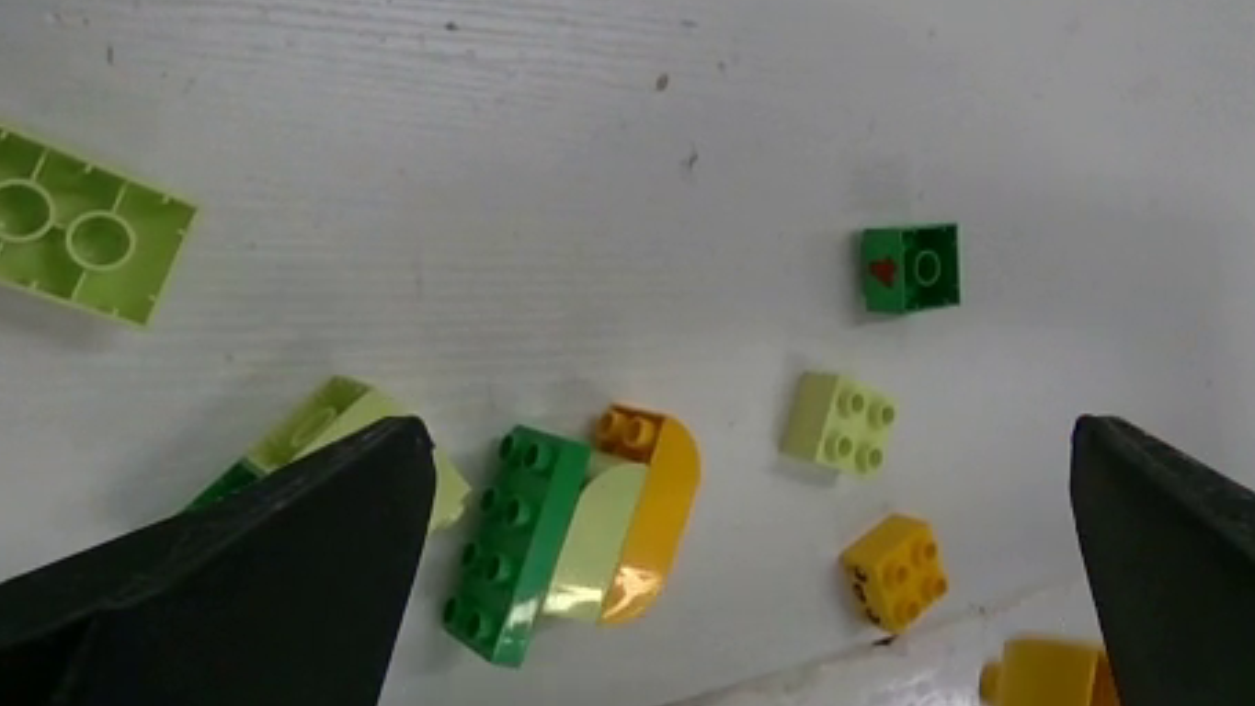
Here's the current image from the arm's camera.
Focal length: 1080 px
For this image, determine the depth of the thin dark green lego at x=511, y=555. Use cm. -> 29.6 cm.
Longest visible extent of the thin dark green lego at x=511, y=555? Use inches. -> 2.4 in.
